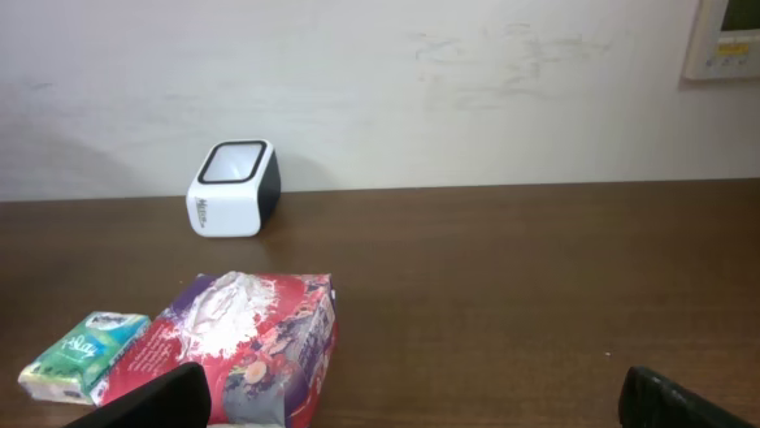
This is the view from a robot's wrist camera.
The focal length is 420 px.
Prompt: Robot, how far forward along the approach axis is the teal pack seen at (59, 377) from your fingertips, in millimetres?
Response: The teal pack seen at (59, 377) is 154 mm ahead.

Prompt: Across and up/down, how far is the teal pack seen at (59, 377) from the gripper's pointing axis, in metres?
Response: Aligning the claw with the teal pack seen at (59, 377) in the end effector's frame takes 0.25 m left and 0.15 m down.

